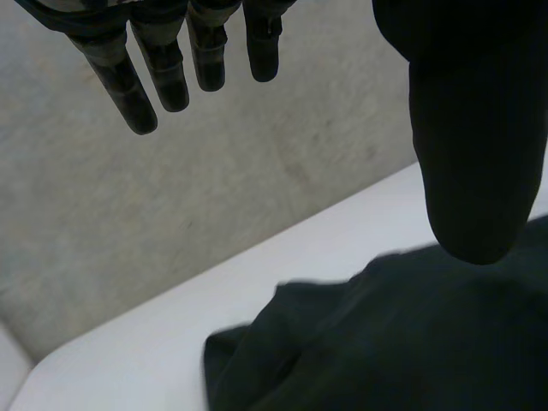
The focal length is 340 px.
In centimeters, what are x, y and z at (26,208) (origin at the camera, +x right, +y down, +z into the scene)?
(-41.9, 0.0, 56.3)

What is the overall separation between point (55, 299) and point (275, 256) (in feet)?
1.326

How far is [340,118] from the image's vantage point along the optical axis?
717mm

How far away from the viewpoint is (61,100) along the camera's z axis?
551 millimetres

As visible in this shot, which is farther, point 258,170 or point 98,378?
point 258,170

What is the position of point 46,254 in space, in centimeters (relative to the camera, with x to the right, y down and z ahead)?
(-40.0, 8.1, 58.4)

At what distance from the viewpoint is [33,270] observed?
582 millimetres

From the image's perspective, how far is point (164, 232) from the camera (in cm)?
64.0

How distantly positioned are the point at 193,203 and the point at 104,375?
315 mm

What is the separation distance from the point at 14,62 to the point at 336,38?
56.9cm

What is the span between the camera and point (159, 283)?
2.146ft

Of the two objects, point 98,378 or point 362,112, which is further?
point 362,112

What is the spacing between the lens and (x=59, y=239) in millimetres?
586

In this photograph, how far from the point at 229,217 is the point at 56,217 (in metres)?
0.305

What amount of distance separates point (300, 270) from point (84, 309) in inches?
16.26

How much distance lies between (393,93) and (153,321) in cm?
67.4

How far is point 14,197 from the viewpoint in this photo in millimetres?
554

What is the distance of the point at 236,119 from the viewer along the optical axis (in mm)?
648

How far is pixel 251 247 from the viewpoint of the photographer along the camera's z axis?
70.0cm

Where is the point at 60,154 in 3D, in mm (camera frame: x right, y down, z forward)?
(-363, -91, 564)
